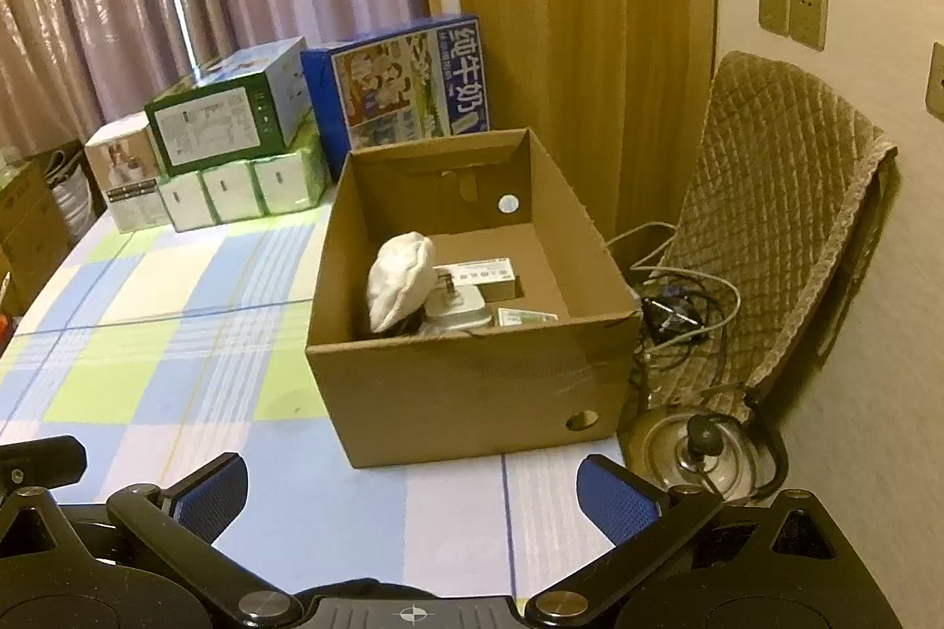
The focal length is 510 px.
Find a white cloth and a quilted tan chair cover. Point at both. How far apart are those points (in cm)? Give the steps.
White cloth: pixel (400, 275), depth ≈ 42.1 cm
Quilted tan chair cover: pixel (787, 166), depth ≈ 56.3 cm
Gap across the image ≈ 59.4 cm
Depth gap = 56.3 - 42.1 = 14.2 cm
Total distance = √(gap across the image² + depth gap²) = √(59.4² + 14.2²) = 61.1 cm
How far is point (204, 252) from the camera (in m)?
0.691
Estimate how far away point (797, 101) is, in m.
0.515
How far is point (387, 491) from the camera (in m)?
0.373
